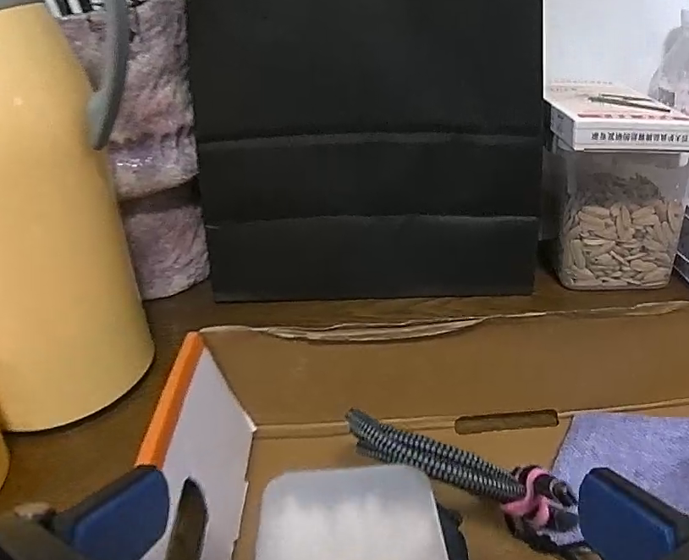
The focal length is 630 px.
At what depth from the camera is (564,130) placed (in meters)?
0.394

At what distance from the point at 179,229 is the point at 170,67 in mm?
131

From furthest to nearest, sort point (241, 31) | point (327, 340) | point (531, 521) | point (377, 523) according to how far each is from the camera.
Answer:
1. point (241, 31)
2. point (327, 340)
3. point (531, 521)
4. point (377, 523)

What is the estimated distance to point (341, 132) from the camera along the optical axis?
0.447 meters

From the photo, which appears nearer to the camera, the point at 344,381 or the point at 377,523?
the point at 377,523

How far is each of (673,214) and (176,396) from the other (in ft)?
1.267

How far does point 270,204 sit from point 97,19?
0.192m

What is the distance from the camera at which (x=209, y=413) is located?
29.4cm

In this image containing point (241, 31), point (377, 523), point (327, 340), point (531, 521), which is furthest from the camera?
point (241, 31)

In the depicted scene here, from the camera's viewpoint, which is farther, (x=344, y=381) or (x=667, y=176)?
(x=667, y=176)

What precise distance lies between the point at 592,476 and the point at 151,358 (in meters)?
0.351

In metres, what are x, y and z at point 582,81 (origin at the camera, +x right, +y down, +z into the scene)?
(0.205, -0.176, 0.502)

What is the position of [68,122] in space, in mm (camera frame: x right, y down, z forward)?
(-155, -90, 323)

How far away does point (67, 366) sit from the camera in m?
0.352

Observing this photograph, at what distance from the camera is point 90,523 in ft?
0.345

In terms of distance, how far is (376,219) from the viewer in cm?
46.7

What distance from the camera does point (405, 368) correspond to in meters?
0.325

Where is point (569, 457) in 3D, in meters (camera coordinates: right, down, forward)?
(0.115, 0.090, 0.299)

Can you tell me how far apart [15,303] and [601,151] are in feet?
1.223

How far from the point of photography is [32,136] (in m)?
0.308

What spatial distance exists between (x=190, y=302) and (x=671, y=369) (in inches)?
14.28

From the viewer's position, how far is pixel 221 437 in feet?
0.980
